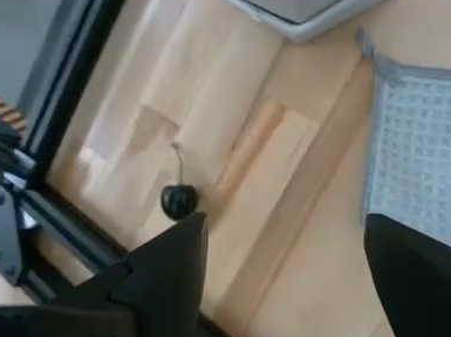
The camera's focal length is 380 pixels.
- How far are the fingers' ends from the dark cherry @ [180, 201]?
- 16.5 cm
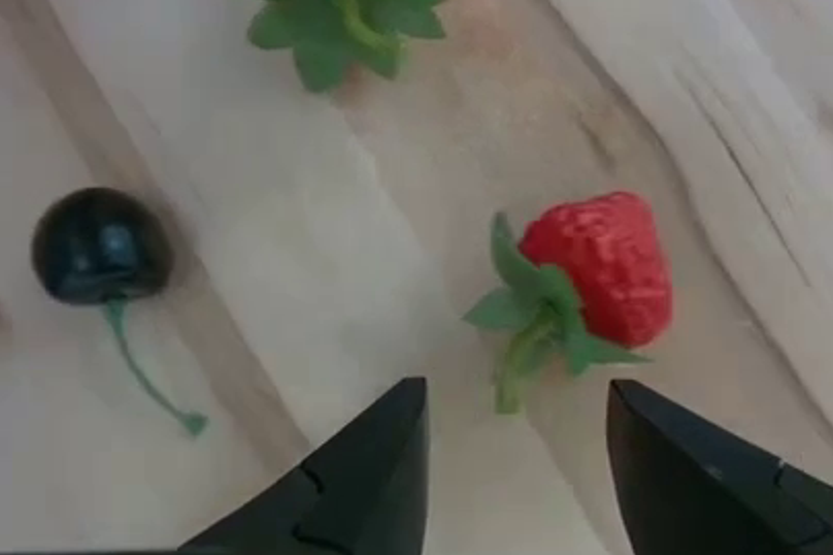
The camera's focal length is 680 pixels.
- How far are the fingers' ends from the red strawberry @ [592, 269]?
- 2.8 cm
